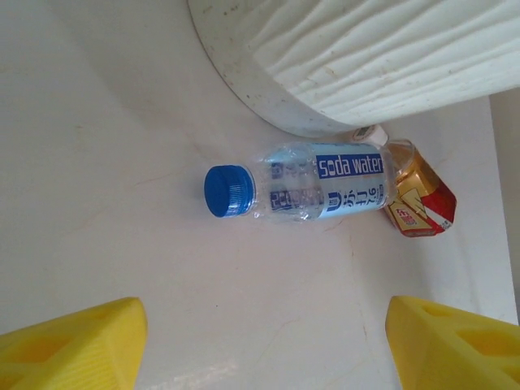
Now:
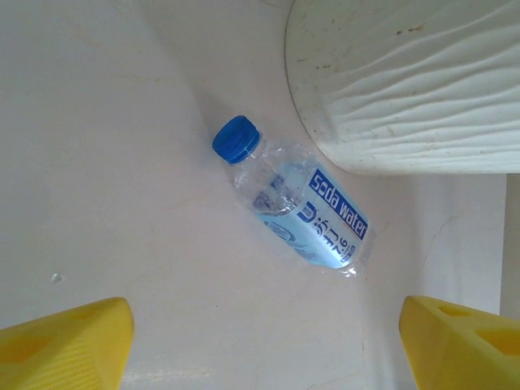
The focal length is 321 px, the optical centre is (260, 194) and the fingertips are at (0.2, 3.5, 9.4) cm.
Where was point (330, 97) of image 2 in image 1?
[250, 47]
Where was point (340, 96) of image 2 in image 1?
[260, 42]
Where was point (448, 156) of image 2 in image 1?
[411, 88]
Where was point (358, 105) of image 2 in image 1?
[284, 48]
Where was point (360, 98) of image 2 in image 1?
[283, 38]
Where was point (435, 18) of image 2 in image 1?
out of view
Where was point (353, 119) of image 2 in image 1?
[284, 69]
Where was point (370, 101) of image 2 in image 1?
[296, 38]
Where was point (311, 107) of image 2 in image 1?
[234, 67]
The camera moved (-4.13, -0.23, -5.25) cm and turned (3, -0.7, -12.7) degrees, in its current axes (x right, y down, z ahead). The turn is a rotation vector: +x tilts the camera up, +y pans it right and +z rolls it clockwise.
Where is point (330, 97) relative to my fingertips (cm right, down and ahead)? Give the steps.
Same point in image 1: (250, 47)
Lens distortion: small
With the camera's turn undone = (250, 47) rotated by (-3, 0.7, 12.7) degrees = (284, 68)
Disparity in x = 284 - 330 = -46 px
Pixels from centre = 284 - 260 = 24 px
Depth = (focal length * move right - pixels from centre * move ahead) / disparity = (321 * (-4.13) - 24 * (-5.25)) / (-46) = (-1325.73 - (-126)) / (-46) = -1199.73 / (-46) = 26.1 cm
Right of the camera = (x - centre x) * depth / focal length = (330 - 260) * 26.1 / 321 = 5.7 cm
Down from the camera = (y - centre y) * depth / focal length = (97 - 194) * 26.1 / 321 = -7.9 cm
From the fingertips = (right, down, depth) - fingertips = (5.7, -7.9, 26.1) - (0.2, 3.5, 9.4) = (5.5, -11.4, 16.7) cm
Between the fingers? no
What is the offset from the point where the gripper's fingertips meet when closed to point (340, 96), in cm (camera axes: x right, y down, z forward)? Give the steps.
Same point in image 1: (260, 42)
Lens distortion: small
With the camera's turn undone = (260, 42) rotated by (-3, 0.7, 12.7) degrees = (295, 66)
Disparity in x = 295 - 340 = -45 px
Pixels from centre = 295 - 260 = 35 px
Depth = (focal length * move right - pixels from centre * move ahead) / disparity = (321 * (-4.13) - 35 * (-5.25)) / (-45) = (-1325.73 - (-183.75)) / (-45) = -1141.98 / (-45) = 25.4 cm
Right of the camera = (x - centre x) * depth / focal length = (340 - 260) * 25.4 / 321 = 6.3 cm
Down from the camera = (y - centre y) * depth / focal length = (96 - 194) * 25.4 / 321 = -7.8 cm
From the fingertips = (right, down, depth) - fingertips = (6.3, -7.8, 25.4) - (0.2, 3.5, 9.4) = (6.1, -11.3, 16.0) cm
Between the fingers? no
